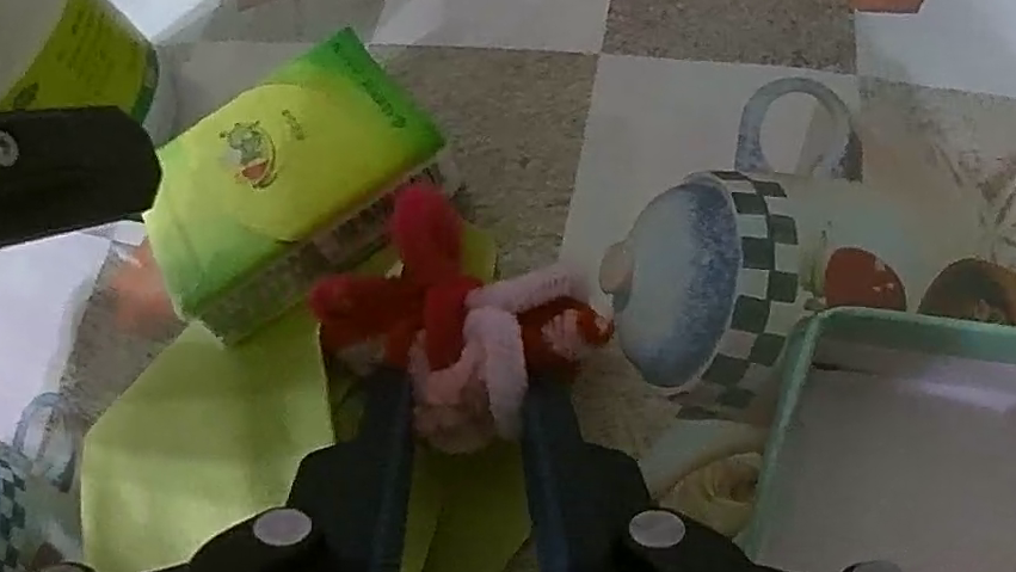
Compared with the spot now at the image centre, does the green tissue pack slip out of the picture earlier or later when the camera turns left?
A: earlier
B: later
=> B
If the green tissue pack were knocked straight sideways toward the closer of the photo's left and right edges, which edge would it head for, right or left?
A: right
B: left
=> B
